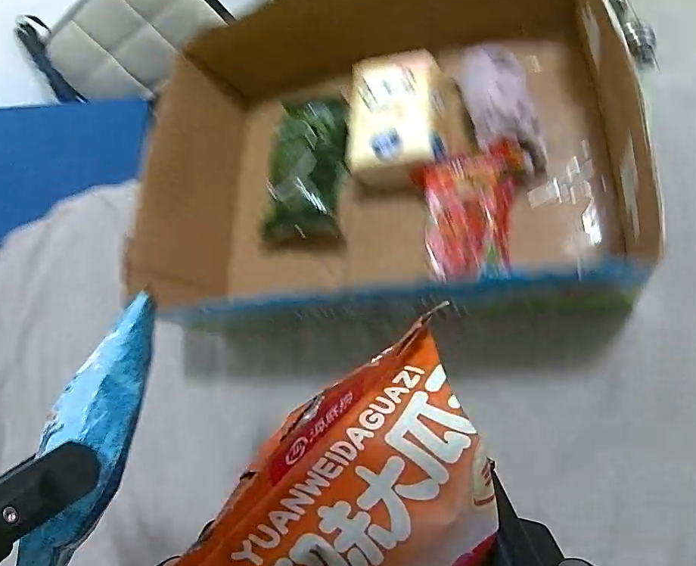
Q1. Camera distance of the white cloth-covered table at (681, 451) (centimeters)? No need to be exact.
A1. 21 centimeters.

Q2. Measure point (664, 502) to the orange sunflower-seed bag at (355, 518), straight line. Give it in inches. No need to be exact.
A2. 10 inches.

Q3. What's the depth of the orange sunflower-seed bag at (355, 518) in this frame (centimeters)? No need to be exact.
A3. 6 centimeters.

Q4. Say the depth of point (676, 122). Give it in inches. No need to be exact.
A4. 10 inches.

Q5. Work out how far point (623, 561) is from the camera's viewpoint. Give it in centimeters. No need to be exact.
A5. 20 centimeters.

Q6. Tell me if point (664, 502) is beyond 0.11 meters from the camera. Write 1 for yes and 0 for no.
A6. 1

